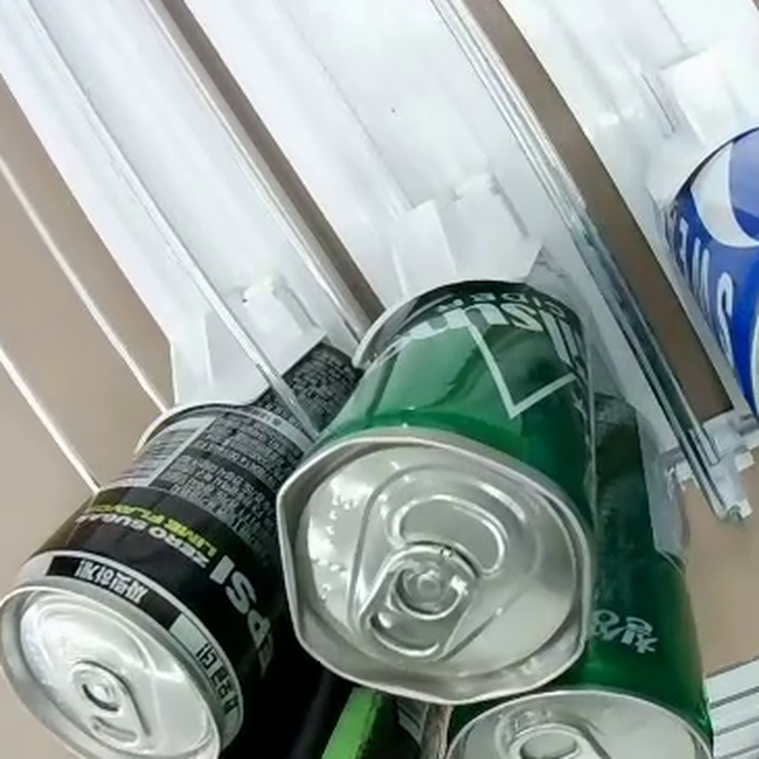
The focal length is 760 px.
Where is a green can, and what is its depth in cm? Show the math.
Pixel: (437, 512)
Edge pixels: (281, 494), (591, 490)
Span in pixels = sqrt((591 - 281)**2 + (494 - 490)**2) = 310 px
Actual span ~ 4.6 cm
Distance from the camera = focal length * actual span / span in pixels = 760 * 4.6 / 310 = 11.3 cm
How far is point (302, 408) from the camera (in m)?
0.20
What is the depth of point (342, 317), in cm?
23.5
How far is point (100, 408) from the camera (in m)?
0.27
